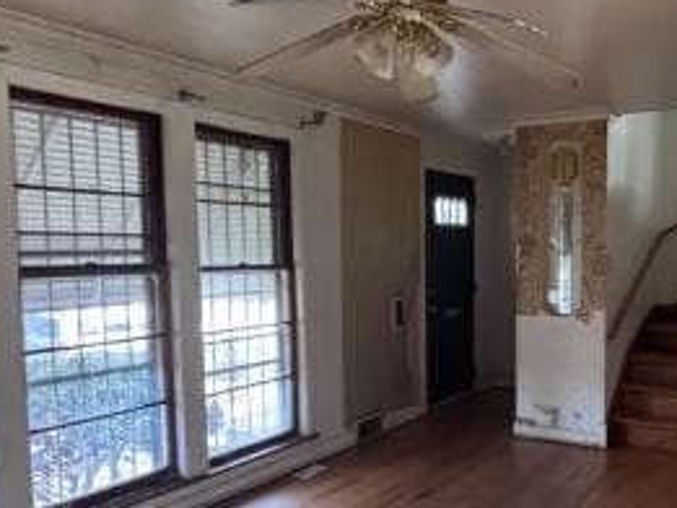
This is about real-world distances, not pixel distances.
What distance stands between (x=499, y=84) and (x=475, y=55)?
0.66 metres

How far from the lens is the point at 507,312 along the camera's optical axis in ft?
23.3

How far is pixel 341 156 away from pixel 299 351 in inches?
52.6

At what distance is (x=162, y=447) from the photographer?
4.10 metres

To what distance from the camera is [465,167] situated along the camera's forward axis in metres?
6.52

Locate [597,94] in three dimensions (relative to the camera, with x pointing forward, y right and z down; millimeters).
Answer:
(4262, 1591, -978)

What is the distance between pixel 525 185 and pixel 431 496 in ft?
7.63

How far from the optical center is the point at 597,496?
379 centimetres

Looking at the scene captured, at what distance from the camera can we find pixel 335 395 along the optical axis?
200 inches

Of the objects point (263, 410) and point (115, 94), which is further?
point (263, 410)

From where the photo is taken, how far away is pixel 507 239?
23.2 ft

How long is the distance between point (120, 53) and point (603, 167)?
298 centimetres

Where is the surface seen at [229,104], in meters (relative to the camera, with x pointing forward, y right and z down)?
(4.36, -0.55, -0.82)

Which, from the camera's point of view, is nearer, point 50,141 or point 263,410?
point 50,141

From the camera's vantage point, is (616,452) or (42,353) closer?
(42,353)

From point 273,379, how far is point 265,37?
7.20 ft

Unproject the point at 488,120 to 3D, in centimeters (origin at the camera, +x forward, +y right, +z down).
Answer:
(540, 115, -100)

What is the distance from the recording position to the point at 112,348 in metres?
3.91

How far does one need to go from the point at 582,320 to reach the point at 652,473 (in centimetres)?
118

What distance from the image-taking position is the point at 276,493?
4.29 meters

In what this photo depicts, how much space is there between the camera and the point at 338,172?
5.06 metres
